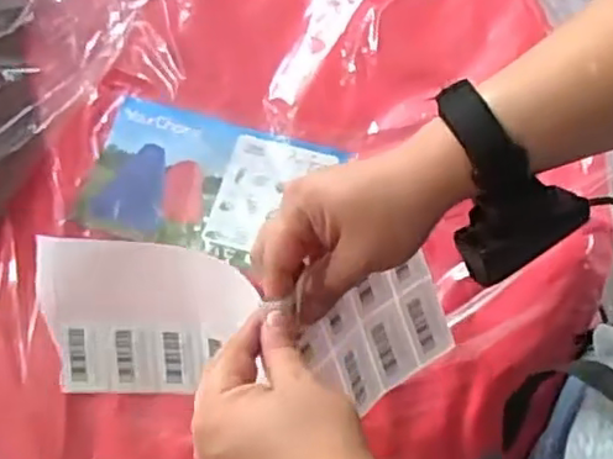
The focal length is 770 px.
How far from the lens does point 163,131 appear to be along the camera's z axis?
585 millimetres

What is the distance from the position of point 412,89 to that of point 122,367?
28.4 centimetres

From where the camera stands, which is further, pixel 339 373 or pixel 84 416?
pixel 84 416

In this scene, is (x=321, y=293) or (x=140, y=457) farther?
(x=140, y=457)

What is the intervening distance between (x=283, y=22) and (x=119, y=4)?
0.418ft

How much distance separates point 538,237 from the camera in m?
0.41

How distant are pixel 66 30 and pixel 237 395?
0.37 metres

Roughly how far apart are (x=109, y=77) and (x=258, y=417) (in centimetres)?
35.3

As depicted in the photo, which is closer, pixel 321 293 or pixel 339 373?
pixel 321 293

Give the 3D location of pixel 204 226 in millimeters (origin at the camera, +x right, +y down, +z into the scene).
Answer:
(-73, -2, 560)

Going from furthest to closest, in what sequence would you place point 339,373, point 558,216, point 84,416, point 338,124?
point 338,124 → point 84,416 → point 339,373 → point 558,216

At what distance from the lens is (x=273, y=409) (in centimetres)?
34.3

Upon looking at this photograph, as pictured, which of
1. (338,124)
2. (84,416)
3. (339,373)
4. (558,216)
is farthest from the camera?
(338,124)

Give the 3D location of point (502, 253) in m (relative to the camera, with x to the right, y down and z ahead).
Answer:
(0.104, 0.013, 0.405)

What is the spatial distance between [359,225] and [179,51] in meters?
0.27

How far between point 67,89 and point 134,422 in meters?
0.26

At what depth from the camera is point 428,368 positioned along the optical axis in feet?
1.65

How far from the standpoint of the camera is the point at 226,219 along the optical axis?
560 mm

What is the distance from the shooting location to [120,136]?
23.09 inches

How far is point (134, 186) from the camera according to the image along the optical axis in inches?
22.47

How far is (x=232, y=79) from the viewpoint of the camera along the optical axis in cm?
59.5

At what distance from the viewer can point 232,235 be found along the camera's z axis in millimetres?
551

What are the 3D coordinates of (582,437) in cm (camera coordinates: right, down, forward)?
(13.9, 10.5, 38.0)
